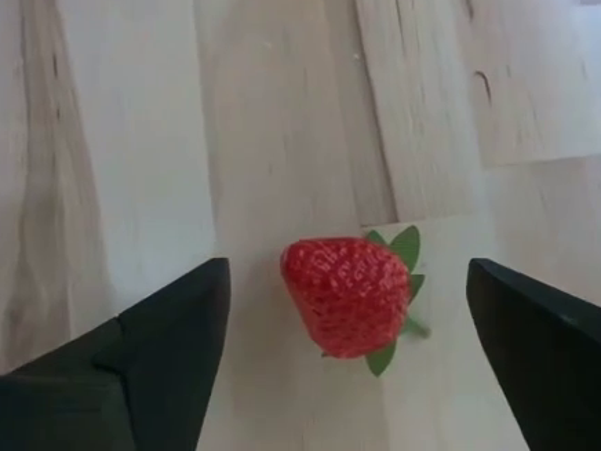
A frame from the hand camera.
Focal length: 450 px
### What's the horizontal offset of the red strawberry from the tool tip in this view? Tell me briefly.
The left/right gap between the gripper fingers and the red strawberry measures 0.4 centimeters left.

